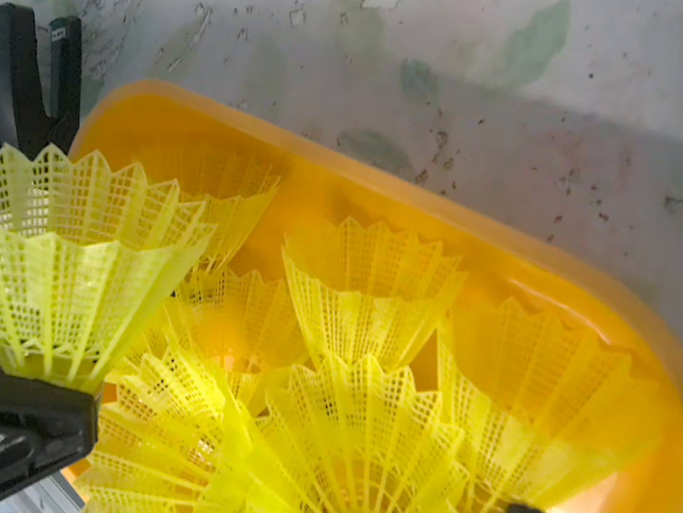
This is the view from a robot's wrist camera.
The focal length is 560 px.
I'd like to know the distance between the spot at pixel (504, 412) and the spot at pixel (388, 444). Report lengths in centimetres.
about 3.3 cm
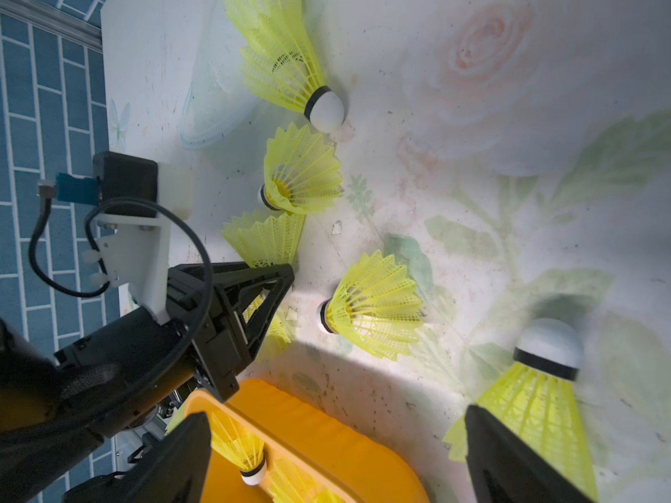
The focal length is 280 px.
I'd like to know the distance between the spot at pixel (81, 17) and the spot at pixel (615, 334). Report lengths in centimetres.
about 91.3 cm
